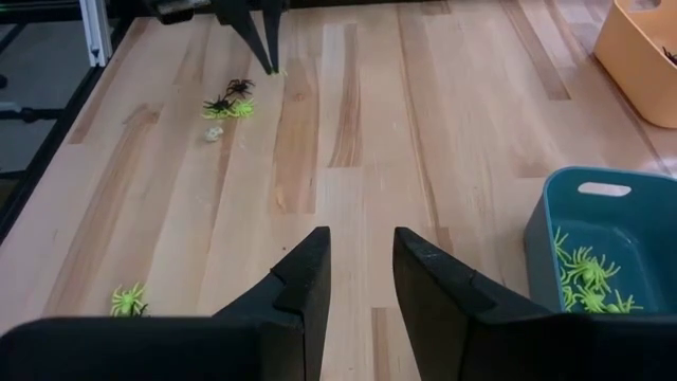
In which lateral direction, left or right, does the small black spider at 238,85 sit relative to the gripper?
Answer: left
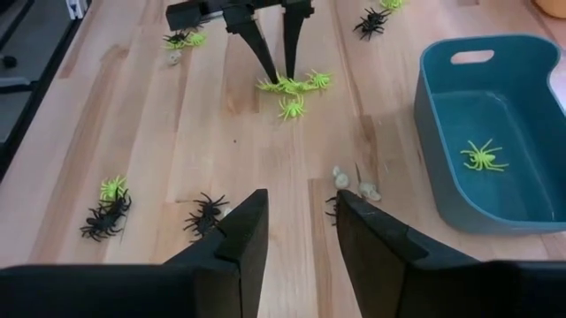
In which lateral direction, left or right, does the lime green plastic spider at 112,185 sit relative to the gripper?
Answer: left
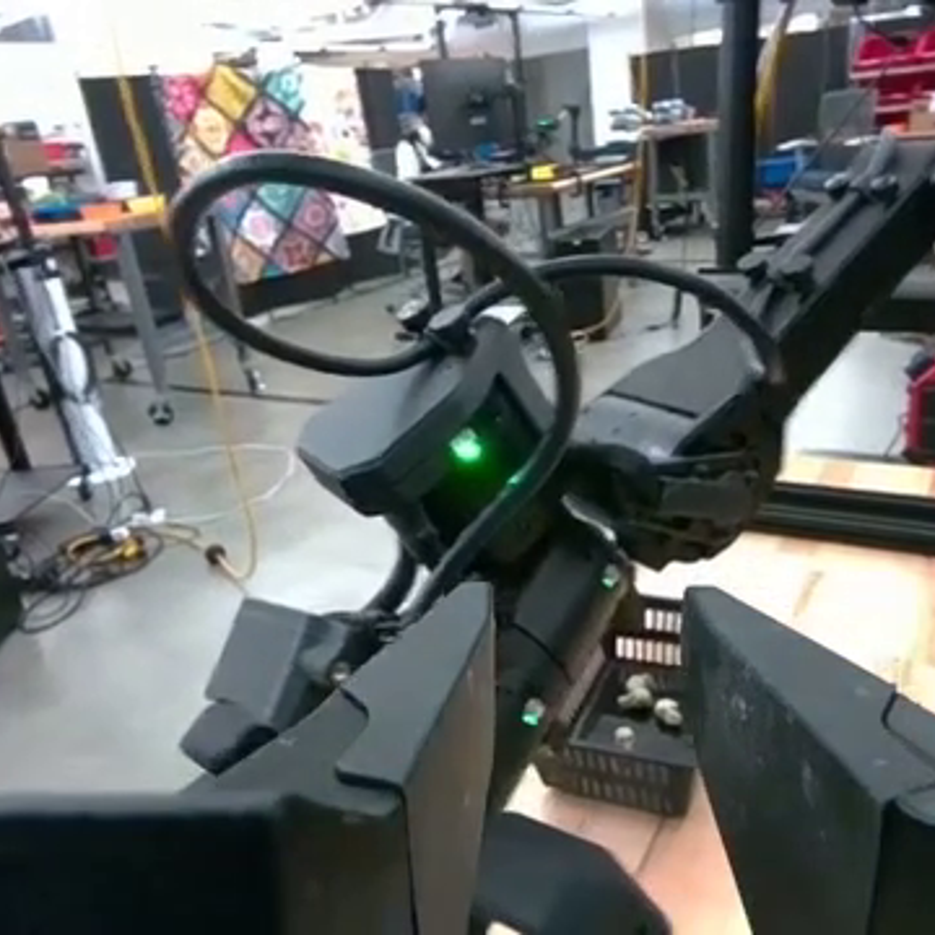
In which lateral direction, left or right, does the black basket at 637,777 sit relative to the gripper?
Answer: right
